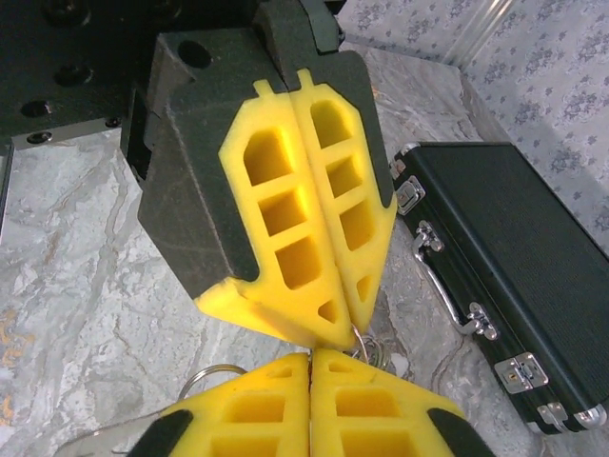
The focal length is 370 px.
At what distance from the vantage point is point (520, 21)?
2.199ft

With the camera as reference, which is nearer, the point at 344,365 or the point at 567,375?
the point at 344,365

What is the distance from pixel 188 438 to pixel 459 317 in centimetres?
35.3

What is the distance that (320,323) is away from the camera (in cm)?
8.4

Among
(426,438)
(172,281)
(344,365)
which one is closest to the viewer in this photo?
(426,438)

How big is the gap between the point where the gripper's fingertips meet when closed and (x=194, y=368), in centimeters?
19.6

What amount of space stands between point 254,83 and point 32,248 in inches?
10.74

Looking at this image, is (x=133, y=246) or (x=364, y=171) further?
(x=133, y=246)

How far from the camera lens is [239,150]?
70mm

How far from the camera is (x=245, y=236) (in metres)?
0.07

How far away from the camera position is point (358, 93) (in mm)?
89

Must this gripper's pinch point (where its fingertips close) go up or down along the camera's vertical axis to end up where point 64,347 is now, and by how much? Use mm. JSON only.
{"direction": "down", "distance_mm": 42}

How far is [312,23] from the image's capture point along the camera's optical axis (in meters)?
0.08

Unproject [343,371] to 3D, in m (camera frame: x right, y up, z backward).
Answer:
(0.008, -0.031, -0.080)

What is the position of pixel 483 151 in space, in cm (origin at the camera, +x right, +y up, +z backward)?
(21.7, 9.4, -45.1)

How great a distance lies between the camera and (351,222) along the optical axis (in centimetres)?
9.7

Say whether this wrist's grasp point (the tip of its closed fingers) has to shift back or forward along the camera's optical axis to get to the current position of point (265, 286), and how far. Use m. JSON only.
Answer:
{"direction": "back", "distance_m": 0.019}

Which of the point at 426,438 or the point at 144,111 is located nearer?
the point at 426,438

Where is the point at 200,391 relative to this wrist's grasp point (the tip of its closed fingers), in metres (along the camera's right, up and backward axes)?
(-0.074, -0.077, -0.161)

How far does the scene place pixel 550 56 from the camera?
2.049ft

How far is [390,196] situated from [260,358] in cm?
22.0

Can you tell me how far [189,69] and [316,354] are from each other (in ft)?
0.22

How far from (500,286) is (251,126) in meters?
0.32

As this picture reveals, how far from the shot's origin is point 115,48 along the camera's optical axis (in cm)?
7.0

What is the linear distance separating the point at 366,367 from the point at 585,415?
302 millimetres

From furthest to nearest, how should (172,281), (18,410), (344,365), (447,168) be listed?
(447,168) → (172,281) → (18,410) → (344,365)

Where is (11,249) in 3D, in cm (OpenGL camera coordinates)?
(-20.9, -1.5, -26.1)
